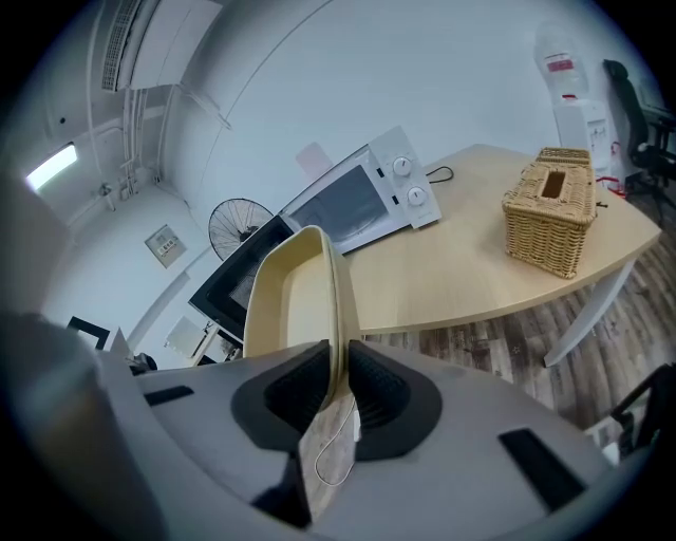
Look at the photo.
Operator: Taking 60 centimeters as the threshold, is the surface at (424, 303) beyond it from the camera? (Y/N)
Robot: N
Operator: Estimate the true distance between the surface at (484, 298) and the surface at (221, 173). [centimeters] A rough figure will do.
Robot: Approximately 251 centimeters.
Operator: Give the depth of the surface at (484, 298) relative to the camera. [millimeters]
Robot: I'd estimate 195 millimeters.
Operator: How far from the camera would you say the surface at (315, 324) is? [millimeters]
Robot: Looks like 160 millimeters.
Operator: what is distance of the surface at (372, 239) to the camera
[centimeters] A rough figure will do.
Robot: Roughly 50 centimeters from the viewpoint.
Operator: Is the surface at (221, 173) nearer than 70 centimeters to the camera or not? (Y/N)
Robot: N
